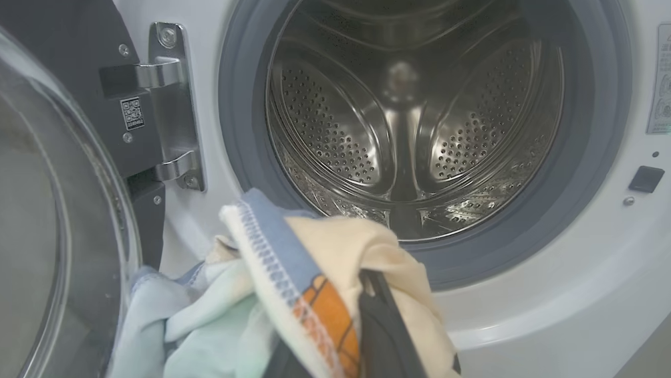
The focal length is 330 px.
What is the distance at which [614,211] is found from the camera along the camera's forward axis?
0.273 metres

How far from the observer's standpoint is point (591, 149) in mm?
250

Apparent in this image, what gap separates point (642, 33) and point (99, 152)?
328 mm

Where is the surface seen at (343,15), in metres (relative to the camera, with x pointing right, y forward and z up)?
(0.012, 0.508, 0.265)

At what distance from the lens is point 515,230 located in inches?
12.28

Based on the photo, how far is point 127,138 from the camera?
232mm

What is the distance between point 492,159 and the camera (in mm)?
605

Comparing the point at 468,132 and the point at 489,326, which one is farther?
the point at 468,132

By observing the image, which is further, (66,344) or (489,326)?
(489,326)

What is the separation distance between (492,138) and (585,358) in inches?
14.92

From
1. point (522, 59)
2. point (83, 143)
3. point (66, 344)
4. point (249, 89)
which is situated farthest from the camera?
point (522, 59)

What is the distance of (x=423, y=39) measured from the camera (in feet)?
1.688

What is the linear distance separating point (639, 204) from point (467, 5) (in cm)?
36.2

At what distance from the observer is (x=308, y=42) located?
1.768 feet

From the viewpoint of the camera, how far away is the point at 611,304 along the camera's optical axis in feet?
0.980

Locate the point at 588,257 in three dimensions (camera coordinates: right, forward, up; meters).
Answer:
(0.241, 0.297, -0.066)

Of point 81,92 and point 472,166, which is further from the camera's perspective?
point 472,166

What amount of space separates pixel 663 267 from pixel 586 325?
0.090 meters

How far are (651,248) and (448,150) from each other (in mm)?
368

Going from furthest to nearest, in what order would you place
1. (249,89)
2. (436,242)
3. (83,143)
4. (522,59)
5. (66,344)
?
1. (522,59)
2. (436,242)
3. (249,89)
4. (66,344)
5. (83,143)

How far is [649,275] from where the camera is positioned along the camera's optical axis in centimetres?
27.9

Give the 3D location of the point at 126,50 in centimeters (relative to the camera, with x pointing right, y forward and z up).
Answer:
(-13.6, 22.0, 9.0)
